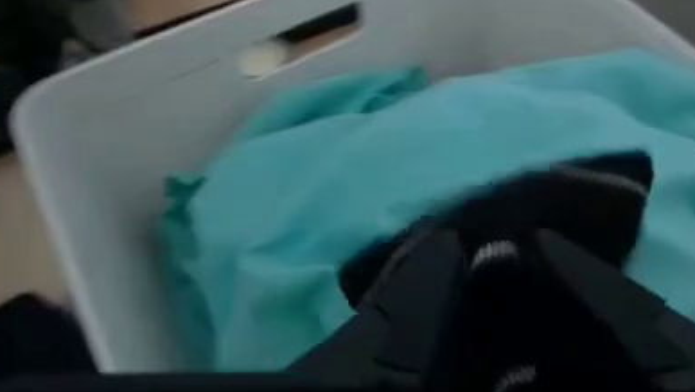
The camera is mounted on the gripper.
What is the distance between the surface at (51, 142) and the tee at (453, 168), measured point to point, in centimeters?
I get 18.7 cm.
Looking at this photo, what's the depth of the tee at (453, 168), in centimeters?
I'd estimate 25.0 cm.
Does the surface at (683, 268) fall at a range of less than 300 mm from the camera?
Yes
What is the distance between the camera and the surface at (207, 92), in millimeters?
Maybe 325 mm.
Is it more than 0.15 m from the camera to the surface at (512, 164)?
Yes
